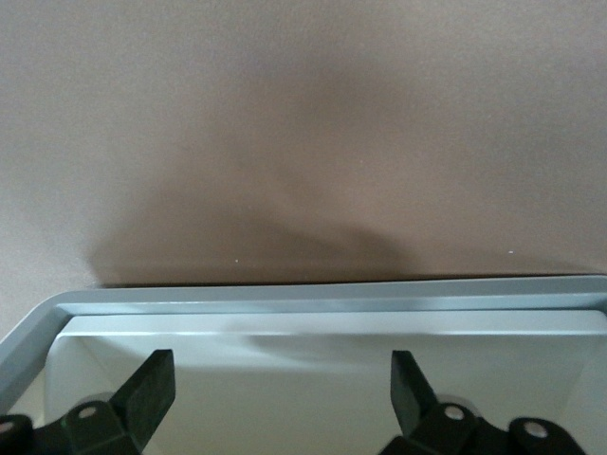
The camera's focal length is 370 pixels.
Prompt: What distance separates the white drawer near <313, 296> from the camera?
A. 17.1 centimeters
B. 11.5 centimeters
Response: A

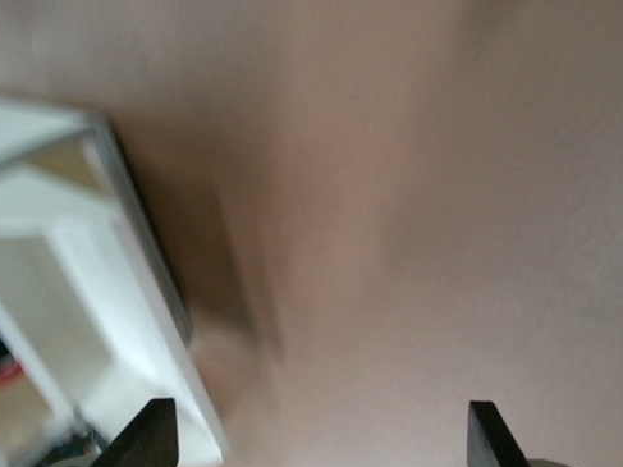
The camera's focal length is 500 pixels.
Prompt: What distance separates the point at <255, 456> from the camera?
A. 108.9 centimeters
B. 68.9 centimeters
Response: B

